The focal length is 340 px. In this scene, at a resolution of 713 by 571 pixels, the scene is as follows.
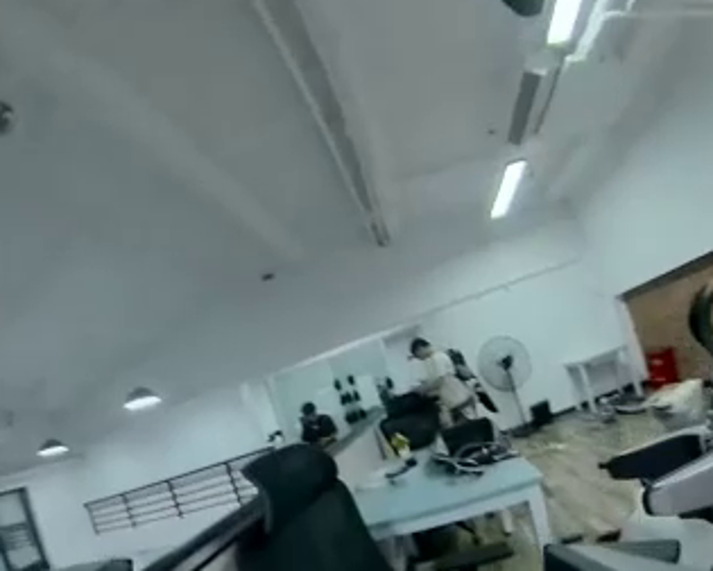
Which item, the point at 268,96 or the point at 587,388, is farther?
the point at 587,388

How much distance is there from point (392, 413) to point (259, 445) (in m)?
3.426

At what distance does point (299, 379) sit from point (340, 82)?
14.264 feet

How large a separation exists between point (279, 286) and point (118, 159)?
340.4cm

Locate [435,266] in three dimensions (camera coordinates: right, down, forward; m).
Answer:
(1.186, -0.312, 5.247)

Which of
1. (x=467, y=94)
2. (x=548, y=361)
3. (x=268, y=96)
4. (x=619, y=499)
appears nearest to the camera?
(x=619, y=499)

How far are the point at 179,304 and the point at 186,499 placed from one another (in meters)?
3.430

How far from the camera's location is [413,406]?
2623 mm

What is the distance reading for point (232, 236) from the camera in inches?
158.49

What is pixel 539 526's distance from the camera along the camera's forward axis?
0.908m

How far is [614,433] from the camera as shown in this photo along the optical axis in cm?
284.8

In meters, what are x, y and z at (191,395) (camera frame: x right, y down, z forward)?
(-2.883, 1.773, 5.322)

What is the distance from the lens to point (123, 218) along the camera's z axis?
2.987 m

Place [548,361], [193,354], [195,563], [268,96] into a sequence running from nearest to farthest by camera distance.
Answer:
[195,563], [268,96], [548,361], [193,354]

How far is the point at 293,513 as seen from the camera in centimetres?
65.5

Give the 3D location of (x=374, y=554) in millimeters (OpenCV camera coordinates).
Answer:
(60, 758, 776)

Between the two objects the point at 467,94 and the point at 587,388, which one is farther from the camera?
the point at 587,388

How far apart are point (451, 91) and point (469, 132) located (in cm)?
71.5

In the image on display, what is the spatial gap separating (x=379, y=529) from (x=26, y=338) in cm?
489.8

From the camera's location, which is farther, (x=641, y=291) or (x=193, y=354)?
(x=193, y=354)

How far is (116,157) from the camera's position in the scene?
240.7 cm

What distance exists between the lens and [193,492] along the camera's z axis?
4770mm

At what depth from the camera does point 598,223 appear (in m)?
4.438
